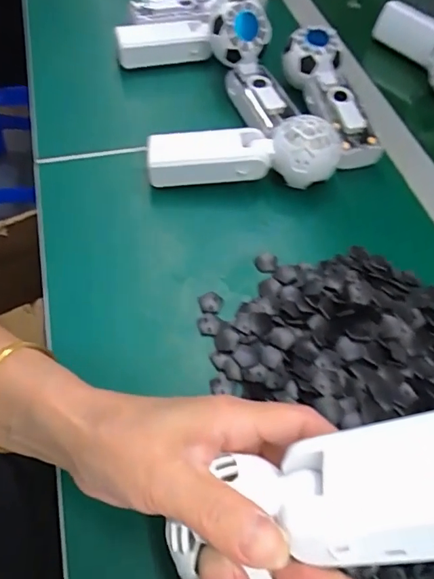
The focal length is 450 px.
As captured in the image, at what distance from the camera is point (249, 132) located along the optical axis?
41.2 centimetres

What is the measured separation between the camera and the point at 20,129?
4.693 feet

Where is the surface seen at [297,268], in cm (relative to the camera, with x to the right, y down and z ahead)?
(6.6, -1.7, 37.3)

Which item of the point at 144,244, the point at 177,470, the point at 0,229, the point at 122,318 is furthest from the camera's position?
the point at 0,229

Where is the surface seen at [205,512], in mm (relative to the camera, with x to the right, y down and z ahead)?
(-4, 87, 176)

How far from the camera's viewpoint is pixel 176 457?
0.193m

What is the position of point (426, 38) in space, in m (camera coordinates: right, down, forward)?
(0.287, -0.345, 0.620)

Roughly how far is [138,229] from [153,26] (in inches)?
11.25

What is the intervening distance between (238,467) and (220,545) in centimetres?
3.9

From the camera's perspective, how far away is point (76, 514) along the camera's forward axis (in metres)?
0.267

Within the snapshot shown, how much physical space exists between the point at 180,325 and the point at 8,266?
2.250 feet

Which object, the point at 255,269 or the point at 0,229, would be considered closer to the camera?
the point at 255,269

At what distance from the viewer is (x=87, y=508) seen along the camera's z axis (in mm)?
269

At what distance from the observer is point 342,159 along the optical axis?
1.407ft

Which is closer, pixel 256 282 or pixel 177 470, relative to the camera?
pixel 177 470

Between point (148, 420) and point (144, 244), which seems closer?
point (148, 420)

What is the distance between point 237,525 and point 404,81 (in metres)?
0.680

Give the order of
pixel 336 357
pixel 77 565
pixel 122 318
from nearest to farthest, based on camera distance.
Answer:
1. pixel 77 565
2. pixel 336 357
3. pixel 122 318

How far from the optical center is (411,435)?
172 millimetres

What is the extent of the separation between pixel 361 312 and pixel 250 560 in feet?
0.686

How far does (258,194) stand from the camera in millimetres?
421

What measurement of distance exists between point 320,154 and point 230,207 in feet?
0.299

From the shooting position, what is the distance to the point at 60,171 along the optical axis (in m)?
0.427
